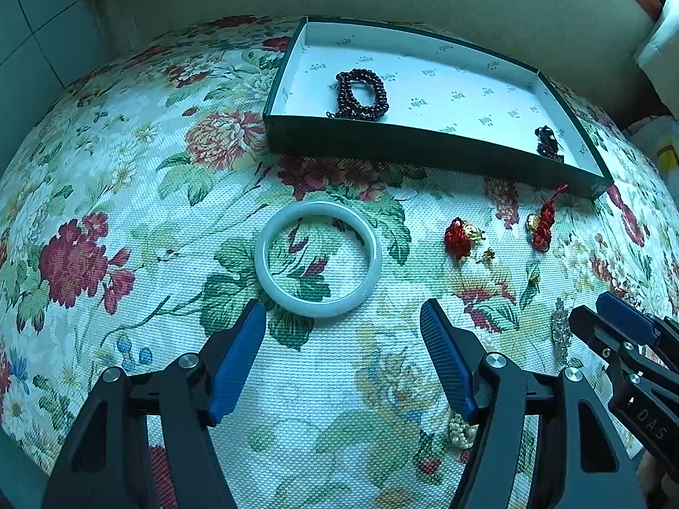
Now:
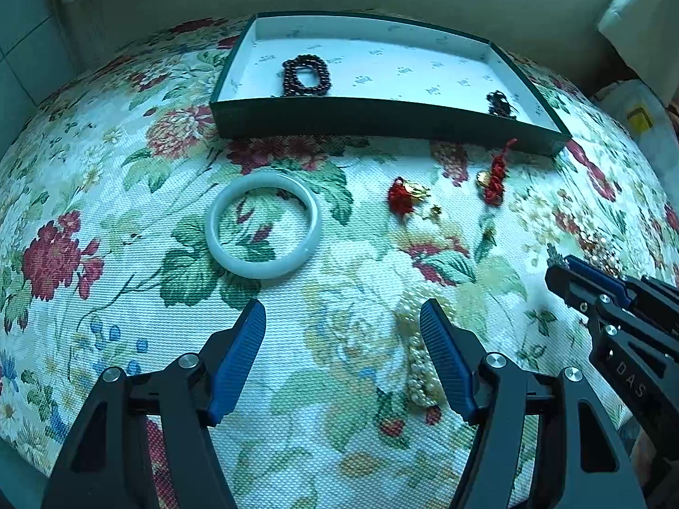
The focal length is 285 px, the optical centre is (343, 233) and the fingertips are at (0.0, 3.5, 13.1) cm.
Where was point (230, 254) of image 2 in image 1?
[281, 286]
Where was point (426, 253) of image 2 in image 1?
[477, 298]
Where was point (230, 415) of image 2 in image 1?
[272, 450]
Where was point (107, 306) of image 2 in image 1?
[138, 326]
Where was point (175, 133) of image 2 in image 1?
[218, 140]
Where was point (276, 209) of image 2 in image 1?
[332, 240]
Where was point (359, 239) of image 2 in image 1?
[416, 280]
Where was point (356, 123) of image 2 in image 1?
[413, 152]
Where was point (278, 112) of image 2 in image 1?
[335, 134]
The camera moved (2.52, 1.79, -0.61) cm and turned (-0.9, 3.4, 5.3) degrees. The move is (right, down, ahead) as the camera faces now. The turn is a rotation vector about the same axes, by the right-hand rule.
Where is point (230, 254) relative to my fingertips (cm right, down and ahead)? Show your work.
Same point in image 1: (281, 286)
Lens distortion: too large to triangulate
Depth ≈ 15.5 cm
Right of the camera ≈ -6.5 cm
Down from the camera ≈ 1.2 cm
Offset = (right, down, depth) - fingertips = (-6.5, 1.2, 15.5) - (0.0, 3.5, 13.1) = (-6.5, -2.3, 2.4) cm
If I closed now, would that point be between the fingertips? no
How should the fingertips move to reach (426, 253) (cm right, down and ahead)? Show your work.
Same point in image 1: (477, 298)
Lens distortion: too large to triangulate
Depth ≈ 16.8 cm
Right of the camera = (x - centre x) * depth / focal length = (426 - 343) * 16.8 / 285 = 4.9 cm
Down from the camera = (y - centre y) * depth / focal length = (253 - 233) * 16.8 / 285 = 1.2 cm
Offset = (right, down, depth) - fingertips = (4.9, 1.2, 16.8) - (0.0, 3.5, 13.1) = (4.9, -2.3, 3.7) cm
If I closed now, would that point be between the fingertips? no
